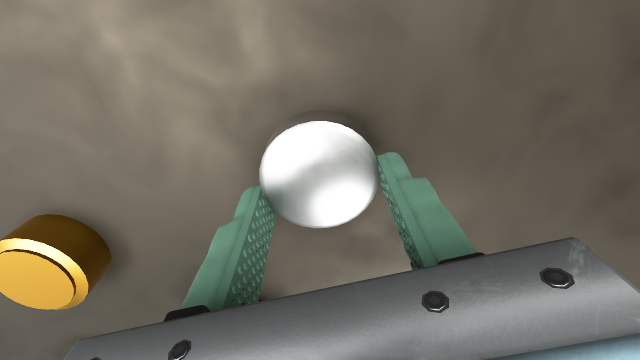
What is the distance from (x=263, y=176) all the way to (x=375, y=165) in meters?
0.051

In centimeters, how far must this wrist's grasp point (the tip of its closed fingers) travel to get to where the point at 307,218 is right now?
1.7

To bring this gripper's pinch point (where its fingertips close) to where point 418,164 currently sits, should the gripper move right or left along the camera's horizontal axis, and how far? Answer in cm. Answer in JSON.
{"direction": "right", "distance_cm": 5.0}

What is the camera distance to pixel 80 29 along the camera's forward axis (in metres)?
0.132

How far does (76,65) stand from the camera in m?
0.139

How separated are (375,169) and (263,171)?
0.051 m

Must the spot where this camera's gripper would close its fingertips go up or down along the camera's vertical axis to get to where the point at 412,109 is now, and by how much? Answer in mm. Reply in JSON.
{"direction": "up", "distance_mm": 38}

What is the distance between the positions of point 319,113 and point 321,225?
0.055 meters

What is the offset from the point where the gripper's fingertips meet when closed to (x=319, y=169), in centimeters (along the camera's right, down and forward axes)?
(-0.2, -0.8, -1.3)

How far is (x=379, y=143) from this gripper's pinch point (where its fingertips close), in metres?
0.037

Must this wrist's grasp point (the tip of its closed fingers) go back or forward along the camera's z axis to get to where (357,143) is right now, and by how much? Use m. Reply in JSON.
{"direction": "back", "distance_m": 0.019}

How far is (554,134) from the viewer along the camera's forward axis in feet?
0.512

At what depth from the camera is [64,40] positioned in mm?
134

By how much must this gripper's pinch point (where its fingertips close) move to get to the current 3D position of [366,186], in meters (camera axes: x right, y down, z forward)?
(0.020, -0.001, -0.009)

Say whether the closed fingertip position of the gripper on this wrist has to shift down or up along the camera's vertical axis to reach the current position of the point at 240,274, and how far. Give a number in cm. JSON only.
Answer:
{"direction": "down", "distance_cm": 2.8}

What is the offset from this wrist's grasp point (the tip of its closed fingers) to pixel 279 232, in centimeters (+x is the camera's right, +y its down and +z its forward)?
(-2.6, 2.7, 3.0)

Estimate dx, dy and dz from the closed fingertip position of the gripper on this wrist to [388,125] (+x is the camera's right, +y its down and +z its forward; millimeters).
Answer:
(32, -31, 0)

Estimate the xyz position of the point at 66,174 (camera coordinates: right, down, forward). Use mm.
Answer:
(-134, -3, 164)

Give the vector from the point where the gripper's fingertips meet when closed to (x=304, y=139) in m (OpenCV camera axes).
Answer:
(-0.008, -0.021, -0.020)

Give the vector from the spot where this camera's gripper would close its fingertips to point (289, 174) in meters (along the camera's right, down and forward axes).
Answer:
(-0.016, -0.006, -0.012)
